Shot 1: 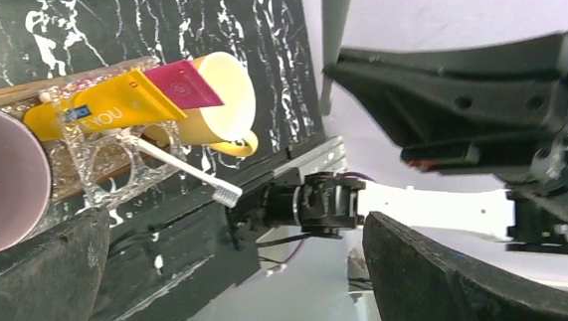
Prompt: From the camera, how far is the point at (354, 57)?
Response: Somewhere near 26.3 cm.

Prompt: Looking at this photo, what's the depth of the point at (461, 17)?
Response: The depth is 73.3 cm.

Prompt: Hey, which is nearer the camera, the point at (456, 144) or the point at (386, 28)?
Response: The point at (456, 144), I think.

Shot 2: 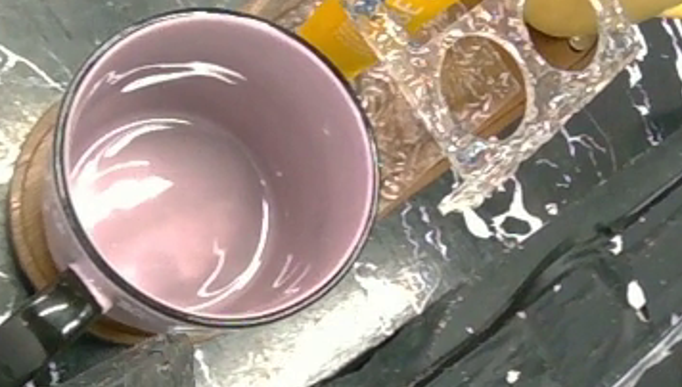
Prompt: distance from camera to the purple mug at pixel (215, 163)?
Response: Around 30.7 cm.

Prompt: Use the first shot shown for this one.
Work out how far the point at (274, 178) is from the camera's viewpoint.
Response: 68.4 cm from the camera.

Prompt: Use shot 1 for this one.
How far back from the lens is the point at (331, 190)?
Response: Around 56.9 cm.

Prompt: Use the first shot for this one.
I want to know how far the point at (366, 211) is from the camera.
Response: The camera is 56.8 cm from the point at (366, 211).

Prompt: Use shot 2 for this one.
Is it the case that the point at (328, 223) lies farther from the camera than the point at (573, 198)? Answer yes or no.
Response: no

